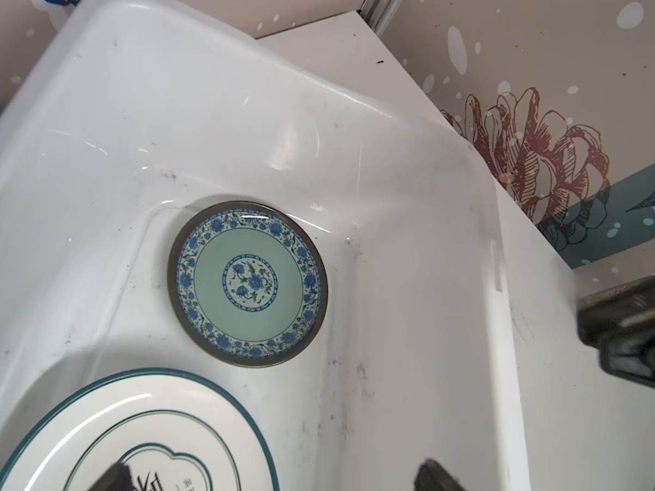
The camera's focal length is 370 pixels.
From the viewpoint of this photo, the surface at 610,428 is 19.0 in away.
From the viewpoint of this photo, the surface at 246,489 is 9.9 in away.
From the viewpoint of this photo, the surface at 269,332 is 13.0 in away.
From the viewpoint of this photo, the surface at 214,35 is 10.0 in away.
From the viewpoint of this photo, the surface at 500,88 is 23.7 in away.
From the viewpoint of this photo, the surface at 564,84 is 21.6 in away.
